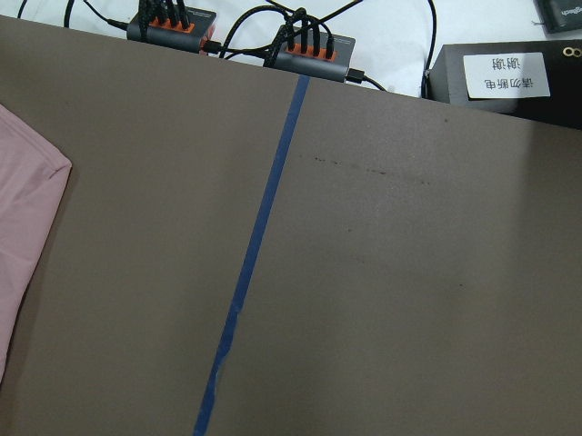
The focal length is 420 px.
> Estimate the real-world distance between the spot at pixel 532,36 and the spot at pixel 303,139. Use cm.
33.7 centimeters.
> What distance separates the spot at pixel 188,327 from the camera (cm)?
34.8 centimeters.
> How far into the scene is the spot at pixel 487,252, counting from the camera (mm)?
350 millimeters.
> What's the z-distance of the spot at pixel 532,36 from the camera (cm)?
50.3 centimeters.
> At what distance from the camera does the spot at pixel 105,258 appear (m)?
0.366 meters.
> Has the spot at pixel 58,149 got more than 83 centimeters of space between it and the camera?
No.
